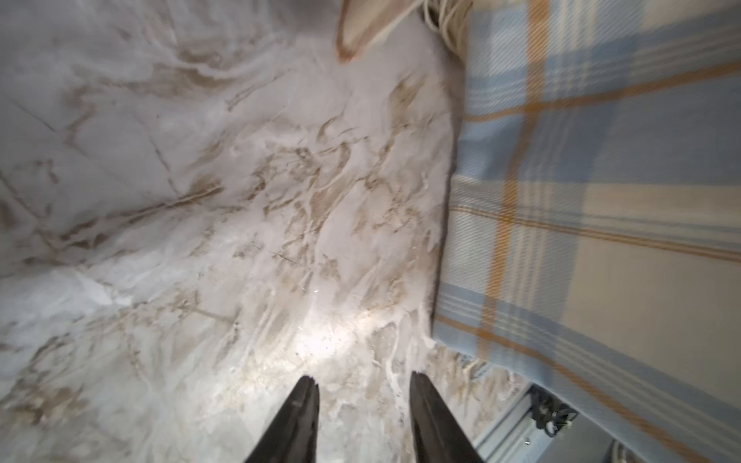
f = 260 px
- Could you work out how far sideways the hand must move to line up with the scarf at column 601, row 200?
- right 15.9 cm
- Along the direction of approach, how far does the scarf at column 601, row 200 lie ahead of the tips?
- approx. 10.5 cm
